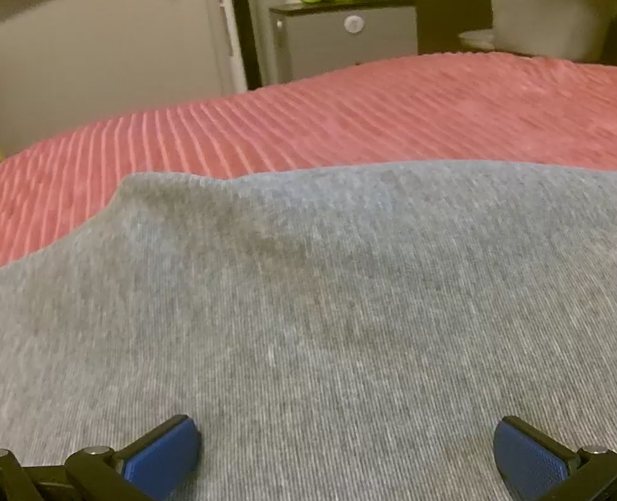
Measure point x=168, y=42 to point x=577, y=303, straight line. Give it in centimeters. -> About 181.4 centimeters
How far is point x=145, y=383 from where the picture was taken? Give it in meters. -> About 0.168 meters
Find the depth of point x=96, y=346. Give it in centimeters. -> About 18.6 centimeters
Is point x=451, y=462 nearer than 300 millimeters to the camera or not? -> Yes
